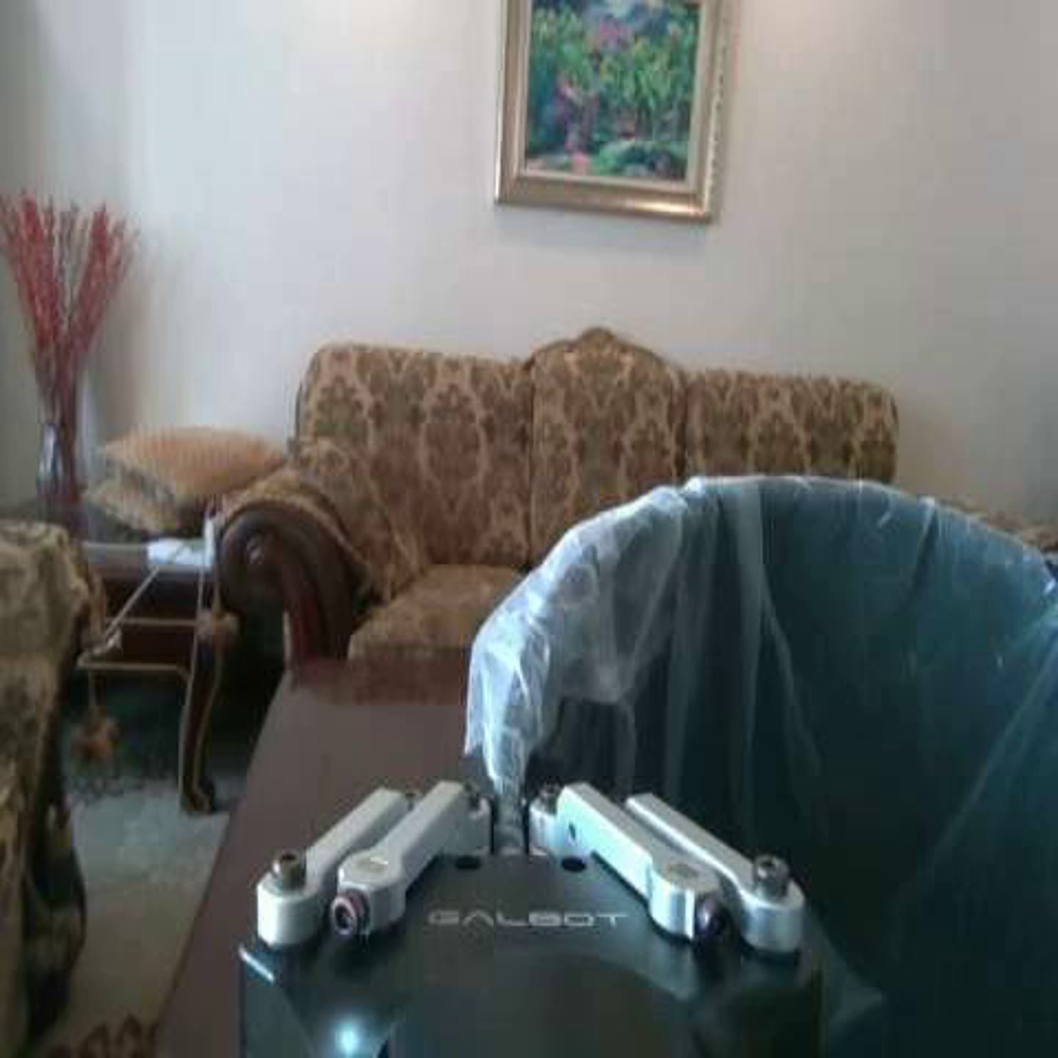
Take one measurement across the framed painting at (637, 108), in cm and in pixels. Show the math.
Real size ≈ 81.2 cm
Edges: (502, 102), (724, 112)
Size in pixels = √((724 - 502)² + (112 - 102)²) = 222 px
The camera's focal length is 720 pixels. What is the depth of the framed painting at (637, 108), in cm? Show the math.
Depth = focal length · real size / size in pixels = 720 · 81.2 / 222 = 263.4 cm
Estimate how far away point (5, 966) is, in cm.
110.9
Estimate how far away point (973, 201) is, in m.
2.735
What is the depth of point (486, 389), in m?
2.387
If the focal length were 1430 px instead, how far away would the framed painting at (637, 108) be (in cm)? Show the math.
Depth = focal length · real size / size in pixels = 1430 · 81.2 / 222 = 523.0 cm
